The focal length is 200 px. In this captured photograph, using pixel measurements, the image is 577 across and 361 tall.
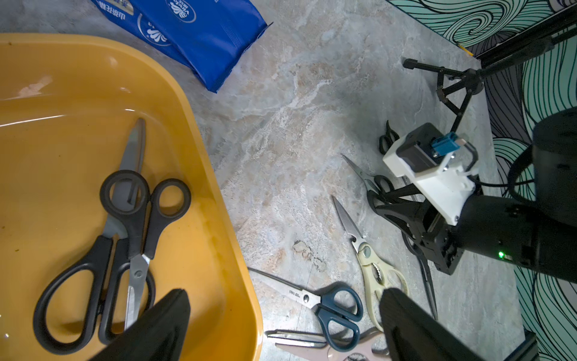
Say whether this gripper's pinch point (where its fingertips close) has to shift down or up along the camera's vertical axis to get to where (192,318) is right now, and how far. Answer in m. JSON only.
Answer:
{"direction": "down", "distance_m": 0.064}

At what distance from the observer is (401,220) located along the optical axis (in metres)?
0.281

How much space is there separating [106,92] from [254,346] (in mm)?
215

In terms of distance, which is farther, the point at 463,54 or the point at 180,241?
the point at 463,54

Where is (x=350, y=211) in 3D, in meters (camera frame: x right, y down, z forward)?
(0.097, 0.038, 0.295)

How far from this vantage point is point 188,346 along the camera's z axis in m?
0.178

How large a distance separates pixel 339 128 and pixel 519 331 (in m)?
0.675

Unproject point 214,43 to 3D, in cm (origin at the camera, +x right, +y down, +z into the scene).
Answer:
(-7.1, -13.4, 20.6)

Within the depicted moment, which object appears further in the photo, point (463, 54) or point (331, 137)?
point (463, 54)

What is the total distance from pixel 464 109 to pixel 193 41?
48.1 centimetres

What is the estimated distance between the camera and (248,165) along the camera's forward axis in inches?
9.07

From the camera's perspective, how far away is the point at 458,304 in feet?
1.272

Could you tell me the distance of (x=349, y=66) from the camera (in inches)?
12.95

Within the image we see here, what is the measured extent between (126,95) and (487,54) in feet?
2.946

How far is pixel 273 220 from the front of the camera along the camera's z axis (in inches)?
9.32

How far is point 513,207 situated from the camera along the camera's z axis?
0.192m

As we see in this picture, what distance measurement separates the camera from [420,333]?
6.9 centimetres

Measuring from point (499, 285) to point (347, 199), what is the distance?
495 mm

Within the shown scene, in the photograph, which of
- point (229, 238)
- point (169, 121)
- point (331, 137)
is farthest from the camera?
point (331, 137)

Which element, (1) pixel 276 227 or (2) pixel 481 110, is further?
(2) pixel 481 110

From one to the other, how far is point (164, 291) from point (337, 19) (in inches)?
16.50

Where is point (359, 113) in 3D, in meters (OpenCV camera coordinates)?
(0.122, -0.107, 0.327)

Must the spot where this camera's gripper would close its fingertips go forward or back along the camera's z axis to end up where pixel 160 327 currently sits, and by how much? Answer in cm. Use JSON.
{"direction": "back", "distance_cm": 2.1}

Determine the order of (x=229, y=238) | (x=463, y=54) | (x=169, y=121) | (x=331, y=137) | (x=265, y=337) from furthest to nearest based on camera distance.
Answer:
(x=463, y=54)
(x=331, y=137)
(x=265, y=337)
(x=169, y=121)
(x=229, y=238)

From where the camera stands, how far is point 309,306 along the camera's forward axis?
0.240 m

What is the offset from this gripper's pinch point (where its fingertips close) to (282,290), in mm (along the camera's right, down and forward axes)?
(-3, 62, 135)

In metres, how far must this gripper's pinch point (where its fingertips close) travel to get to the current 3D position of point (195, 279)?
0.129
